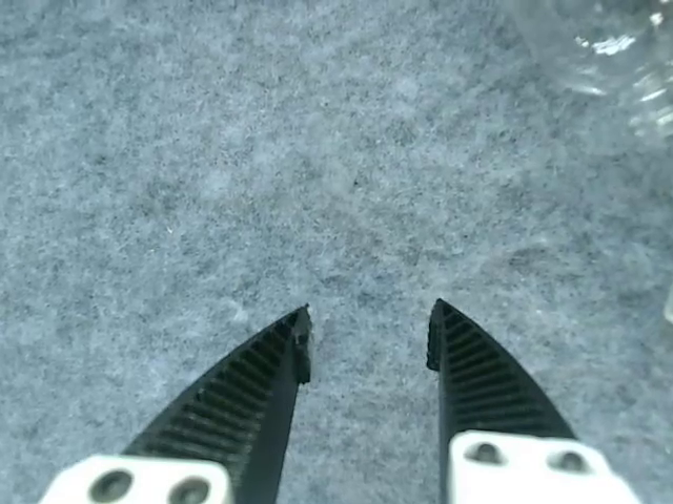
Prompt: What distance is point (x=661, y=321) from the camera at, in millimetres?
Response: The z-distance from the camera to point (x=661, y=321) is 127 mm.

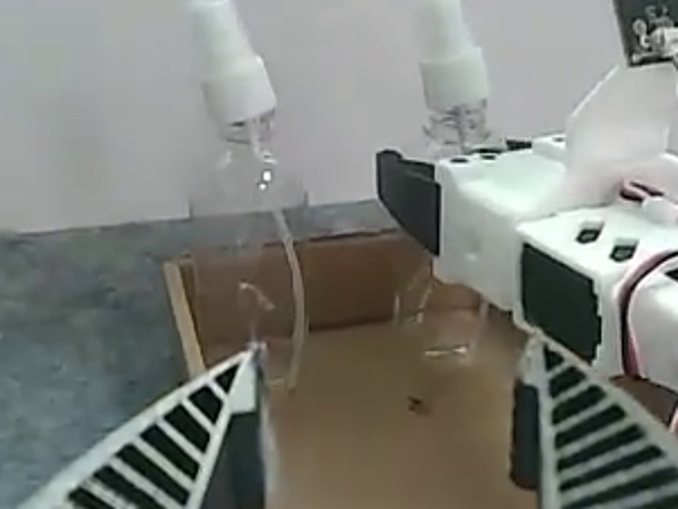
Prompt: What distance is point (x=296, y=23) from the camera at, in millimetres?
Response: The z-distance from the camera to point (x=296, y=23) is 472 mm.

